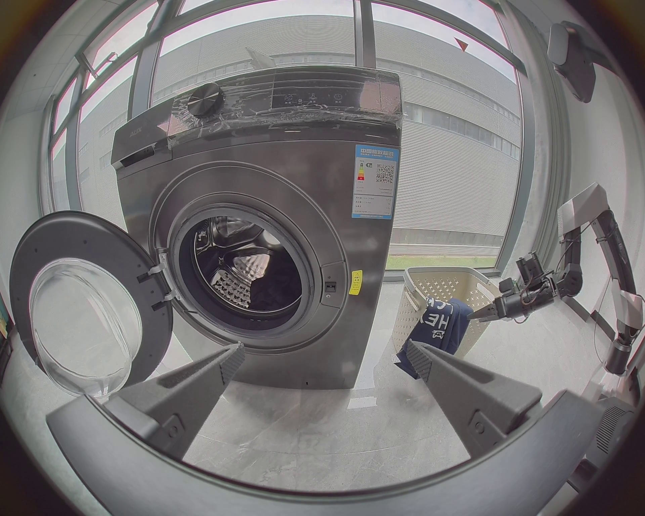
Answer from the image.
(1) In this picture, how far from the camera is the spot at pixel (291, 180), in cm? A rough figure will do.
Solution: Around 24 centimeters
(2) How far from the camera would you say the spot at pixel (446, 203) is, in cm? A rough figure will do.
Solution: Around 102 centimeters
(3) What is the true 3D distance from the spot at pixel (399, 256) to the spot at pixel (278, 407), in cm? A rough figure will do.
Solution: Around 111 centimeters
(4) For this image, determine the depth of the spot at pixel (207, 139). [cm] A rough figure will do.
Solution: Around 21 centimeters
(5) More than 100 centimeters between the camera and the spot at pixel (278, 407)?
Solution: No
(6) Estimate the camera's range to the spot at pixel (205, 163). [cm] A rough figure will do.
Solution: Around 23 centimeters
